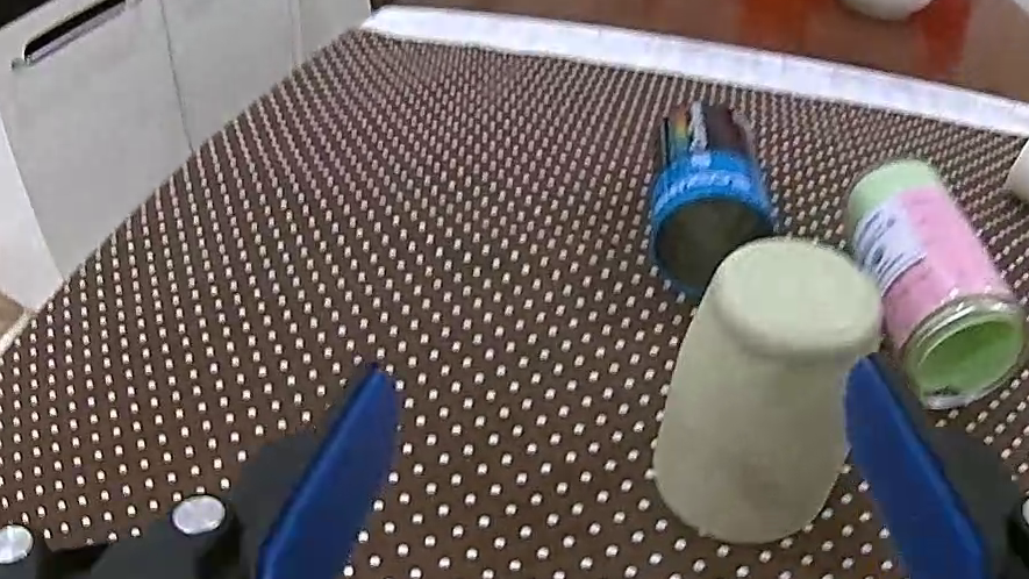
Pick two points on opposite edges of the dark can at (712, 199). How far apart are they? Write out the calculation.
True size ≈ 6.1 cm
Endpoints: (652, 199), (770, 199)
Size in the image = 770 - 652 = 118 px
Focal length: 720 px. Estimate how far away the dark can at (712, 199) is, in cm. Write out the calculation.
Distance from the camera = focal length * true size / size in the image = 720 * 6.1 / 118 = 37.2 cm
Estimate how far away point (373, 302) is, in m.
0.362
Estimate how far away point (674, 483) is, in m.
0.264
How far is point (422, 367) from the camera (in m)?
0.329
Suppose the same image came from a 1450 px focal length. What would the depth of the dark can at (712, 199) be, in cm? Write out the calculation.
Distance from the camera = focal length * true size / size in the image = 1450 * 6.1 / 118 = 75.0 cm
